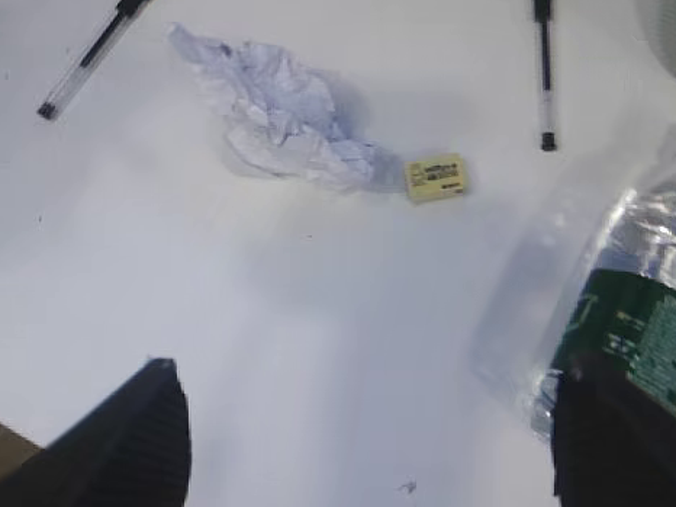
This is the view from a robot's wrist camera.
Relative to the camera, the small yellow eraser seen at x=437, y=177 sits at a depth of 39.0 centimetres.
The crumpled waste paper seen at x=283, y=115 is at a depth of 36.3 centimetres.
Measured from the camera, the farther of the spot at x=659, y=329 and the spot at x=469, y=488 is the spot at x=469, y=488.
The spot at x=77, y=342 is at a depth of 40.4 centimetres.
